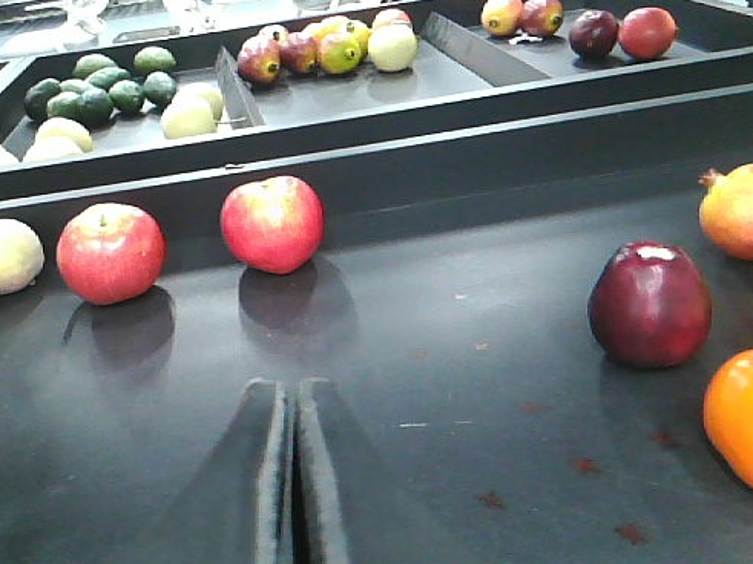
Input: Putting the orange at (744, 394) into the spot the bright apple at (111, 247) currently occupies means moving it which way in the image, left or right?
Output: Left
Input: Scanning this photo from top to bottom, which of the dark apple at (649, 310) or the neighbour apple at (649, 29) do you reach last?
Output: The dark apple
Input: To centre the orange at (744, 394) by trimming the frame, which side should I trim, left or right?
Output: Left
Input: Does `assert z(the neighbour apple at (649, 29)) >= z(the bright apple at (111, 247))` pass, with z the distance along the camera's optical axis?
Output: Yes
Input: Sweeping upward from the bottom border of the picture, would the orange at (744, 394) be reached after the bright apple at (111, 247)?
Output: No
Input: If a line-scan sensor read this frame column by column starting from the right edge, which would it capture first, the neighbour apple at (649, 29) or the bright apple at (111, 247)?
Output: The neighbour apple
